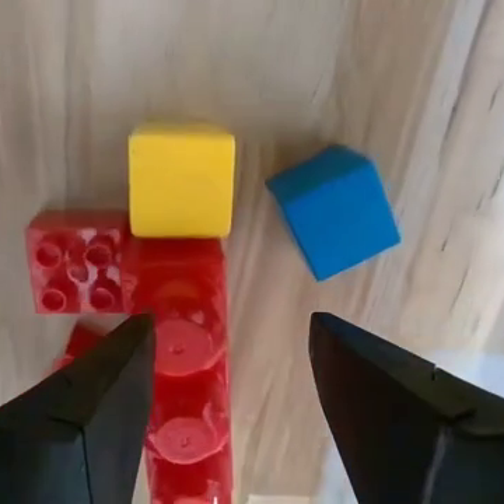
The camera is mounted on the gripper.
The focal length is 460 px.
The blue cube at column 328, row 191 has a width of 1.2 inches.
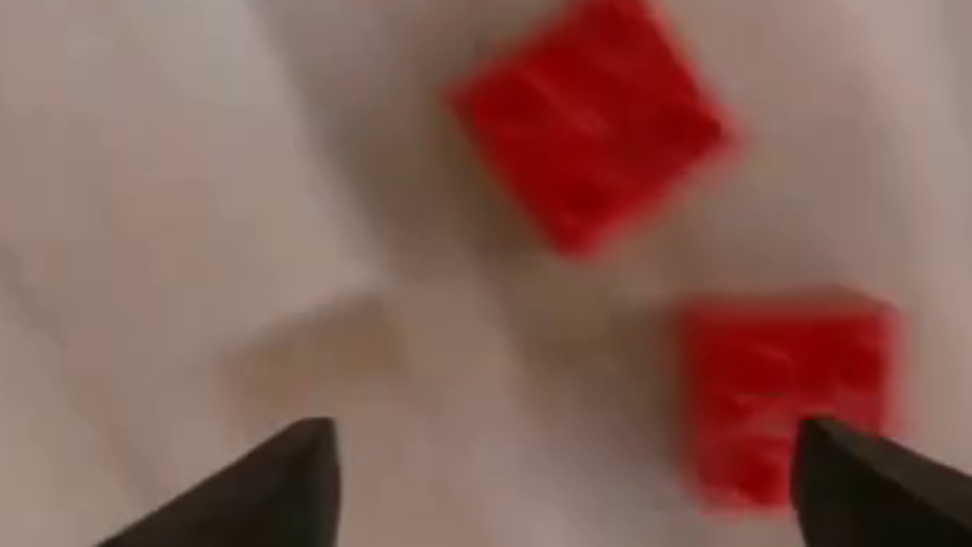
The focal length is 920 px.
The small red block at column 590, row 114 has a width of 1.2 inches.
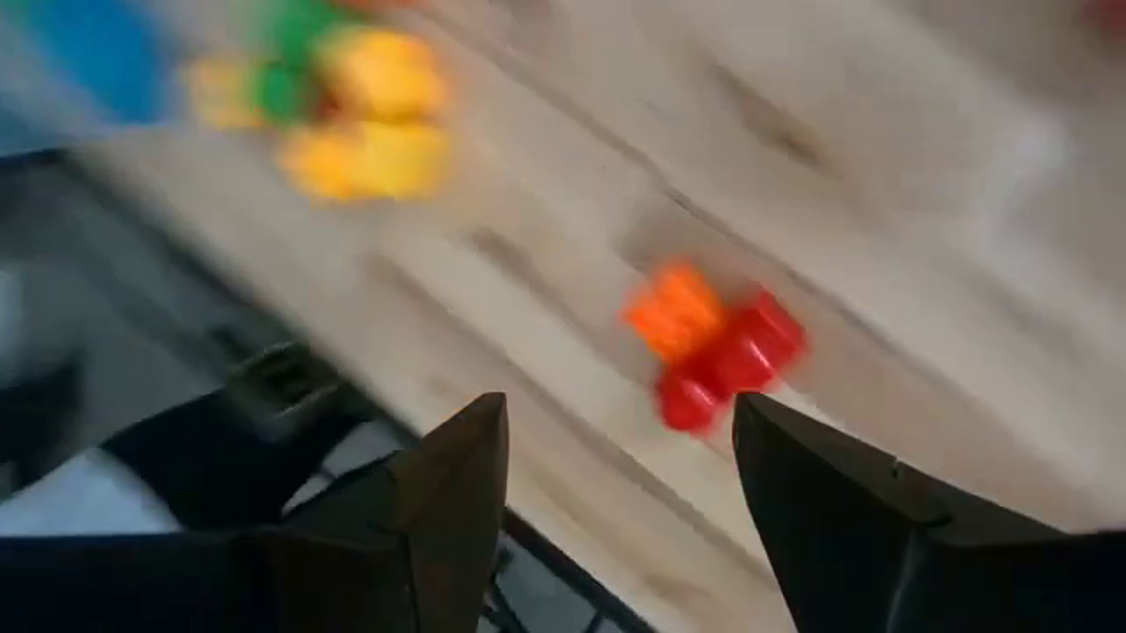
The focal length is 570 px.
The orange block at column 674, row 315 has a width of 1.4 inches.
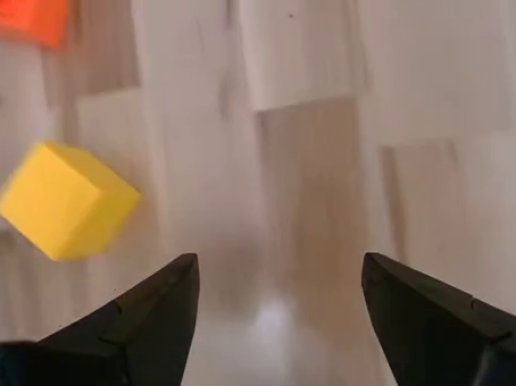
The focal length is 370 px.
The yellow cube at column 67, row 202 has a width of 1.6 inches.
